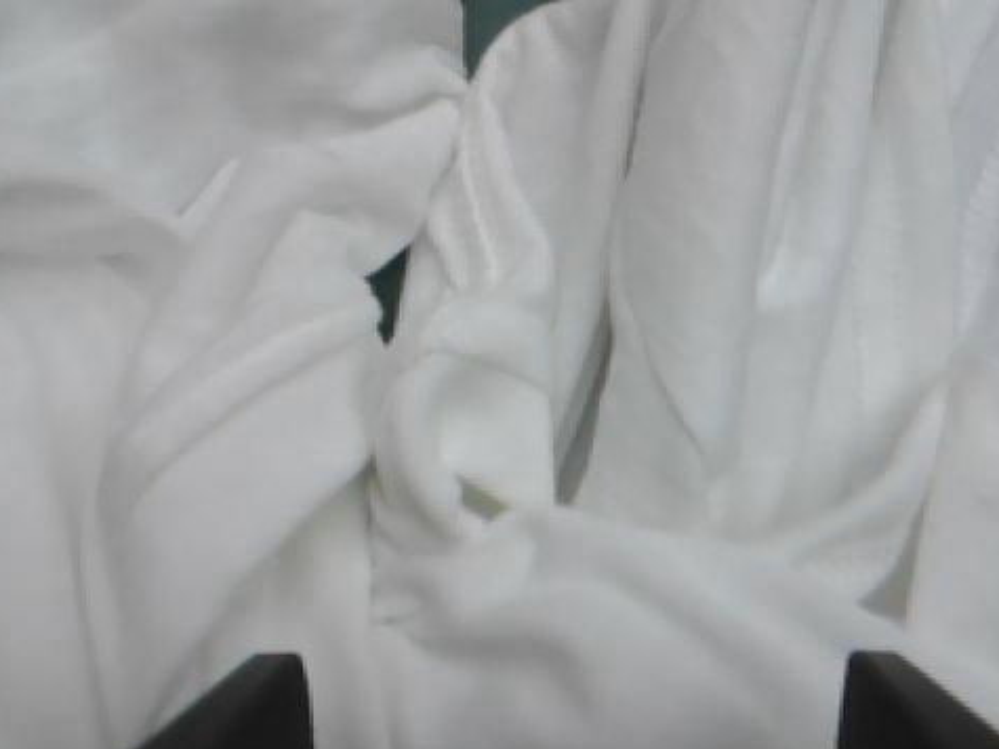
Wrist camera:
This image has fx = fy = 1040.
sideways and up-down end effector shift to the white cloth seen at (701, 426) = 1.8 cm right; 2.1 cm up
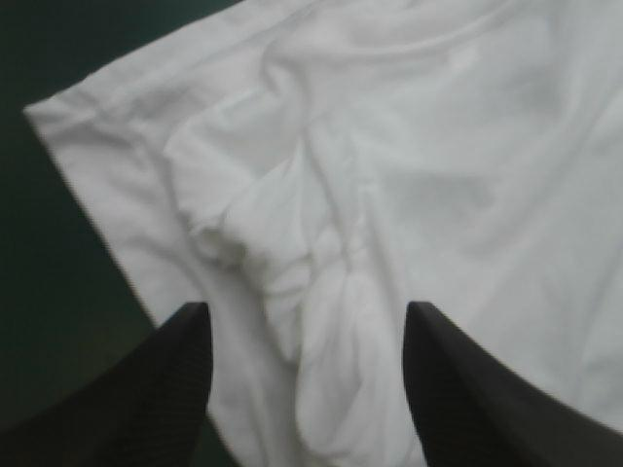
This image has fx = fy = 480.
sideways and up-down end effector shift to the white cloth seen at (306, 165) = 0.1 cm left; 0.7 cm up
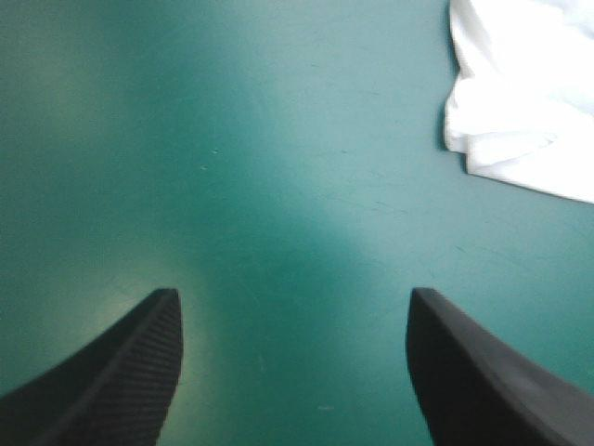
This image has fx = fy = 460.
sideways and up-down end effector shift to the white cloth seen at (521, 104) = 15.0 cm right; 2.3 cm up
